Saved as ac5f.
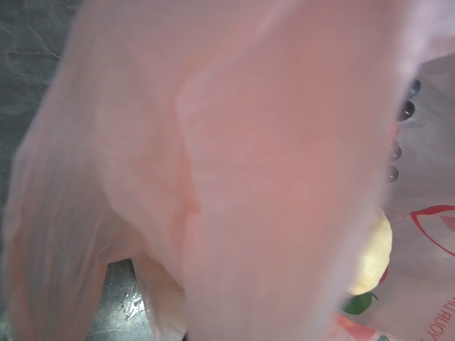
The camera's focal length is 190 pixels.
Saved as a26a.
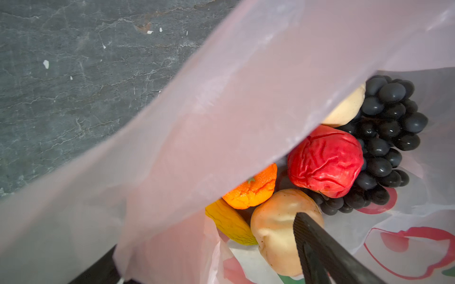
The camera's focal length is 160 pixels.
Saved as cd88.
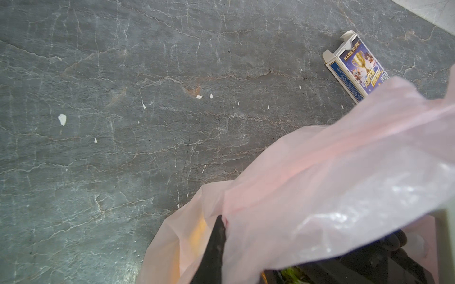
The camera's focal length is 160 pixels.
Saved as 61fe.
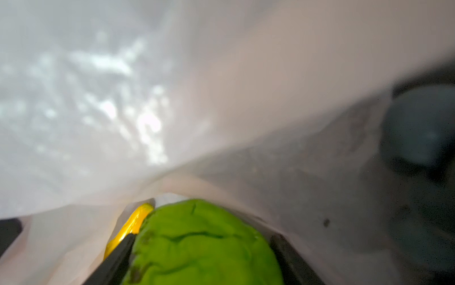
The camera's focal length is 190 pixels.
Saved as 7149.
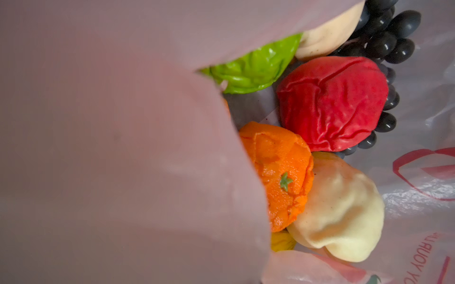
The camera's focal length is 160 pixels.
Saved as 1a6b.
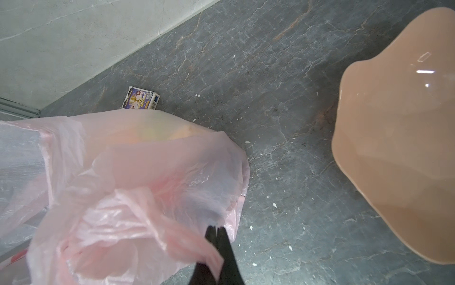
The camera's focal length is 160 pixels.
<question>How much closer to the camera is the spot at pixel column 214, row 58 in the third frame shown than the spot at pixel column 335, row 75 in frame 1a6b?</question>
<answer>6.5cm</answer>
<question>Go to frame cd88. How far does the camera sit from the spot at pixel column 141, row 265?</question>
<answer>14.9cm</answer>
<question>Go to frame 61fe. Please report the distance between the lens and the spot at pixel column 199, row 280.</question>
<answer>6.5cm</answer>
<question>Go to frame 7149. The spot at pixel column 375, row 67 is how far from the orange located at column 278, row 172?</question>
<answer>10.9cm</answer>
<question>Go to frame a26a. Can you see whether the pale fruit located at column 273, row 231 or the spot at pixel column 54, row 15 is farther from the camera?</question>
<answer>the spot at pixel column 54, row 15</answer>
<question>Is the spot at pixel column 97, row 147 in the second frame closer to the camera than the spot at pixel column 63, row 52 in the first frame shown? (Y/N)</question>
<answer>N</answer>
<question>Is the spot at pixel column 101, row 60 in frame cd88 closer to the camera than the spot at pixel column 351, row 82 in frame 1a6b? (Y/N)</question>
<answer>Y</answer>
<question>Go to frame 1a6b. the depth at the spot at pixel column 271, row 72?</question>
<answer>29.9cm</answer>
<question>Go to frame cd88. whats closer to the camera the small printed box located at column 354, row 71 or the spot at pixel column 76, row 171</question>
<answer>the spot at pixel column 76, row 171</answer>
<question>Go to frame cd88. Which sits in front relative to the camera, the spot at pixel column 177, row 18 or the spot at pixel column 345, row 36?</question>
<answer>the spot at pixel column 177, row 18</answer>
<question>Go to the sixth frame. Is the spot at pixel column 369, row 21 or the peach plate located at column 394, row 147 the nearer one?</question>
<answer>the peach plate located at column 394, row 147</answer>
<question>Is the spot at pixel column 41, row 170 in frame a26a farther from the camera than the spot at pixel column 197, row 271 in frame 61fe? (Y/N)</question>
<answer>Y</answer>
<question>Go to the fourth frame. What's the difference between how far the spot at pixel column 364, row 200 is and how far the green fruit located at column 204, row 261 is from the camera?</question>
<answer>2.3cm</answer>
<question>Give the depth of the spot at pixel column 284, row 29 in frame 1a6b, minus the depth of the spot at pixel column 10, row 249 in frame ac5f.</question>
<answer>22.0cm</answer>
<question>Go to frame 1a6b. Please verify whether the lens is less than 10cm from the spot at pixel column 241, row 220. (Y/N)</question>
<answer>N</answer>
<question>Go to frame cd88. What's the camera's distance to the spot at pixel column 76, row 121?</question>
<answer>15.2cm</answer>
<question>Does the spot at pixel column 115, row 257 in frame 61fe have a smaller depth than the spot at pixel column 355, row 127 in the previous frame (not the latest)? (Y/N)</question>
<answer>Y</answer>
